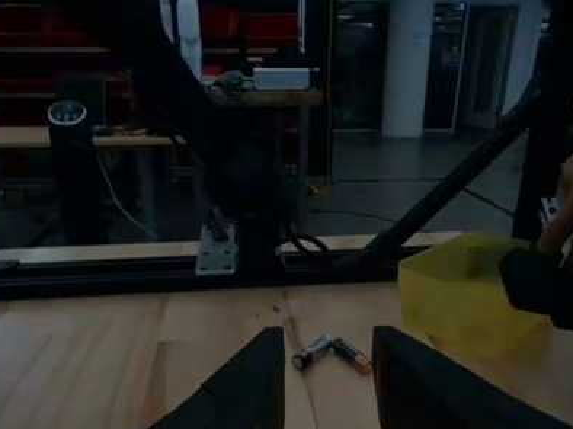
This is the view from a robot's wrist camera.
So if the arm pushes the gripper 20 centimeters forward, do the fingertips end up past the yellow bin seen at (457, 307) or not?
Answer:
nope
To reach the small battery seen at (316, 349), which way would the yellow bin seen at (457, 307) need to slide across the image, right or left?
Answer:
left
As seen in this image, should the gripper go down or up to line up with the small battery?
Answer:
down
